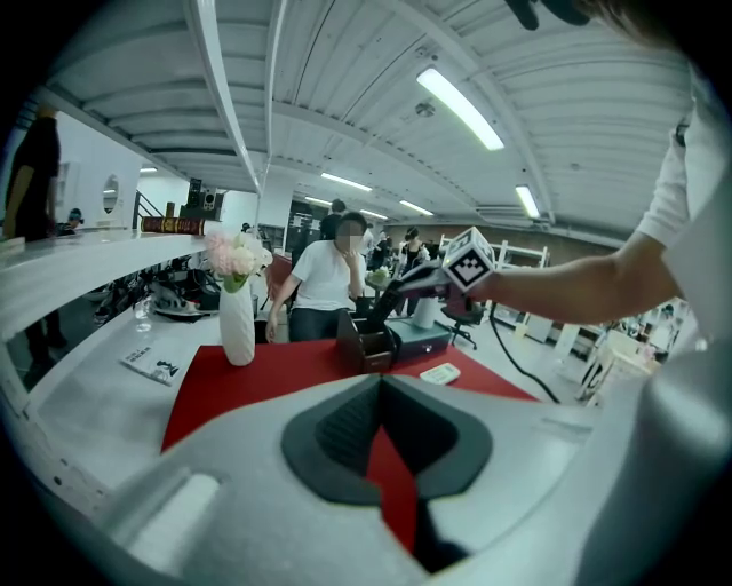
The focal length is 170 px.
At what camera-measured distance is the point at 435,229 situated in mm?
5445

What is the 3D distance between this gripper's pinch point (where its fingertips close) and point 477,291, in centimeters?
26.9

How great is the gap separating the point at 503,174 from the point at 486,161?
0.454 metres

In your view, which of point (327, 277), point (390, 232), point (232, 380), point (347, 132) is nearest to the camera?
point (232, 380)

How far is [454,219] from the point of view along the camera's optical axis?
4829 millimetres

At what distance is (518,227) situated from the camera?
3.560 m

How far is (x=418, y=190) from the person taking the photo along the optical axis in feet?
13.264

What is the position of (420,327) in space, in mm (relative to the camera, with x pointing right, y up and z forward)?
(157, -128, 575)

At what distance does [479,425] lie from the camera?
5.0 cm

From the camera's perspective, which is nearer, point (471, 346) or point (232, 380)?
point (232, 380)

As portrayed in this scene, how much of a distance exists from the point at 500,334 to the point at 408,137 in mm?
3869

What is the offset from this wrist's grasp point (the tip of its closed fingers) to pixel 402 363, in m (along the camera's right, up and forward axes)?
(0.071, -0.157, 0.364)

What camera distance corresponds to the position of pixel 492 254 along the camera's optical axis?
26.8cm

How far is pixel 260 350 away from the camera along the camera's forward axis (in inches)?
15.46

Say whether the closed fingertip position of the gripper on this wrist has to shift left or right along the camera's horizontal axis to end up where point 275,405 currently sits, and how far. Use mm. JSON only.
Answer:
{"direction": "left", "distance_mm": 55}

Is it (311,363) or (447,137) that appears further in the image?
(447,137)

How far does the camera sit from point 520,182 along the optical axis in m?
2.217

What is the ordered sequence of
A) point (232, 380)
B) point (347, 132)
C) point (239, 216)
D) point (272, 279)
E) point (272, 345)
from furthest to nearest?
1. point (239, 216)
2. point (347, 132)
3. point (272, 279)
4. point (272, 345)
5. point (232, 380)

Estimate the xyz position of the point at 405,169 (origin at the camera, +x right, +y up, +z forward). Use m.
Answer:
(0.638, 2.510, 3.141)

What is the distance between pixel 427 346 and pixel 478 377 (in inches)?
7.48

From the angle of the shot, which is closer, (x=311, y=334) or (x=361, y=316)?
(x=361, y=316)

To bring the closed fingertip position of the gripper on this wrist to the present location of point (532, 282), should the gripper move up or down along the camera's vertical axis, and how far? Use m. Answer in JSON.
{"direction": "up", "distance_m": 0.069}

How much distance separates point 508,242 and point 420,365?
16.171 ft

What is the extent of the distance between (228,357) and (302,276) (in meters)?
0.894

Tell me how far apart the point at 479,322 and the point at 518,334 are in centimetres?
187.1

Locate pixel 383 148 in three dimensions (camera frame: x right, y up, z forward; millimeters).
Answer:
(145, 2298, 2323)

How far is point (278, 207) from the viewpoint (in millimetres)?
4295
